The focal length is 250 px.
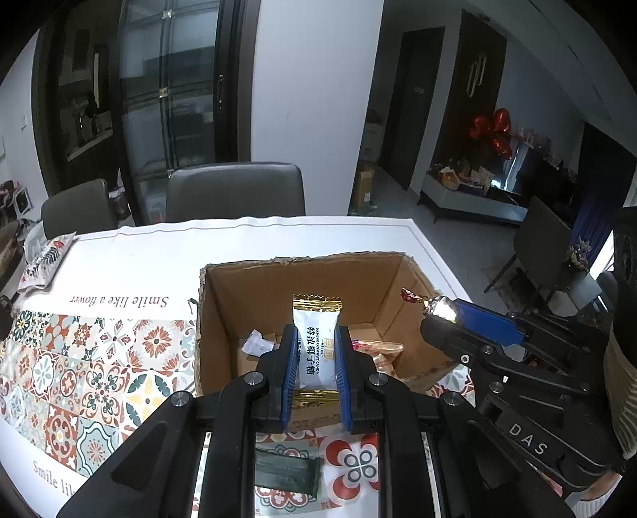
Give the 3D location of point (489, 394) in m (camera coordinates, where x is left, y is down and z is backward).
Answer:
(-0.069, 0.049, -0.070)

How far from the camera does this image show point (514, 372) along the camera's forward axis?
0.239ft

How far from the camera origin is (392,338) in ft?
1.074

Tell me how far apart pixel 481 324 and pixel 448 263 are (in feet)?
6.119

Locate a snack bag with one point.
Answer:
(44,259)

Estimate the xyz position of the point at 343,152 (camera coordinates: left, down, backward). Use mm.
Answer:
(-153, -654, -1234)

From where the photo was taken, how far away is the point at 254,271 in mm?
245

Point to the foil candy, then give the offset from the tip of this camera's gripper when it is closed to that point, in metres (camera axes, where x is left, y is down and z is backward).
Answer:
(438, 307), offset (-0.073, -0.013, 0.000)

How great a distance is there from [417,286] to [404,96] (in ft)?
10.591

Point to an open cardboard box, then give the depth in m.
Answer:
(303,279), 0.270 m

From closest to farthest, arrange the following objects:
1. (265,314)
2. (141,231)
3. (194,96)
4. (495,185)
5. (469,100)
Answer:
(265,314)
(141,231)
(194,96)
(469,100)
(495,185)

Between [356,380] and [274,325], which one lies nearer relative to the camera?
[356,380]

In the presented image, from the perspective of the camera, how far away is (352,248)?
531 millimetres

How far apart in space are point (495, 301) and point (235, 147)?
199.9 centimetres

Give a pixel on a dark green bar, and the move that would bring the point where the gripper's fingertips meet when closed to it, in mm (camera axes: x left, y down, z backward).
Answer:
(287, 474), offset (32, 194, -73)

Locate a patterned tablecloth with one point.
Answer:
[80,359]

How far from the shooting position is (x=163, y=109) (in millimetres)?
925

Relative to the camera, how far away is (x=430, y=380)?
199mm

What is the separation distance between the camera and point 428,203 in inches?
90.71

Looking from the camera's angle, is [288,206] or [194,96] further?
[194,96]

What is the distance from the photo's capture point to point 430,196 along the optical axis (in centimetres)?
216.2

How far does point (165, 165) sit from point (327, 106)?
99.0cm
